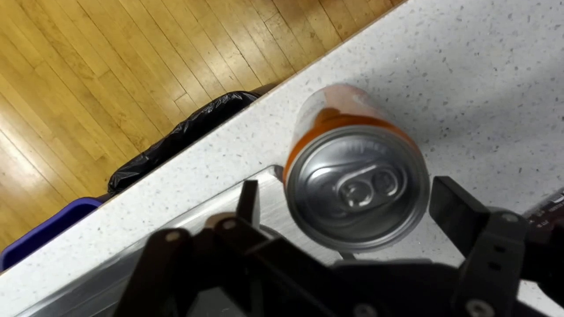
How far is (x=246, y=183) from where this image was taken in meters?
0.151

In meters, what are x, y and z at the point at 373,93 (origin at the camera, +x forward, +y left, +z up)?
(0.210, -0.058, 0.040)

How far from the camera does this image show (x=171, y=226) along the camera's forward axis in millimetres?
256

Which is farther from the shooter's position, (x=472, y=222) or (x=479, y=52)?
(x=479, y=52)

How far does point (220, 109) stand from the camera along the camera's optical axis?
593mm

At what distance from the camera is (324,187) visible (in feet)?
0.404

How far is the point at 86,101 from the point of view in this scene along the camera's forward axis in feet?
3.793

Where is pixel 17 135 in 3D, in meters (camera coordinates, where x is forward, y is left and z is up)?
(1.230, 1.023, 0.074)

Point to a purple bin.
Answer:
(50, 229)

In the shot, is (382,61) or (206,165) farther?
(206,165)

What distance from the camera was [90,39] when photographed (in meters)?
1.078

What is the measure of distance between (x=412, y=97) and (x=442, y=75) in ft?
0.071

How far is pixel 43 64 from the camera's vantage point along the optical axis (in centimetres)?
112.2

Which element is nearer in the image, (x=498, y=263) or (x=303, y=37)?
(x=498, y=263)

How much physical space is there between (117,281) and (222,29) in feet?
2.977

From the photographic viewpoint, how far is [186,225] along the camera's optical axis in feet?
0.828

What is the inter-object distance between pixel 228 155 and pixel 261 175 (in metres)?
0.027

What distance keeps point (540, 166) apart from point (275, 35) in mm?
914
